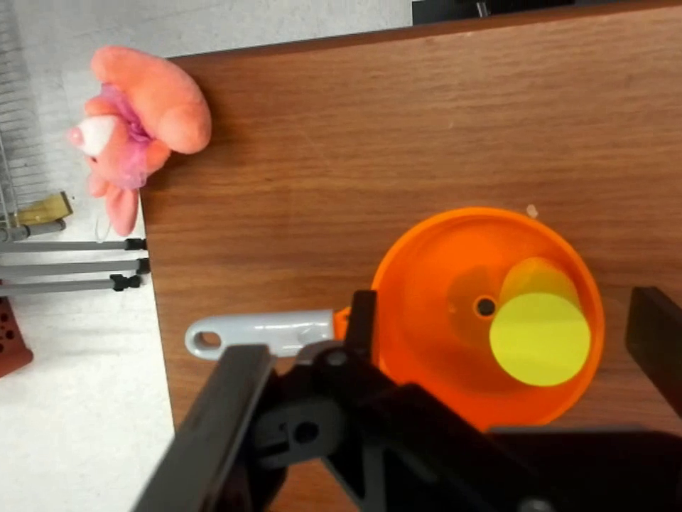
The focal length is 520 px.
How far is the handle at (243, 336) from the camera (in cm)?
23.6
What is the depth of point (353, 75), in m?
0.228
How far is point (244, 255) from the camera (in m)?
0.260
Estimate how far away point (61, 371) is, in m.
1.299
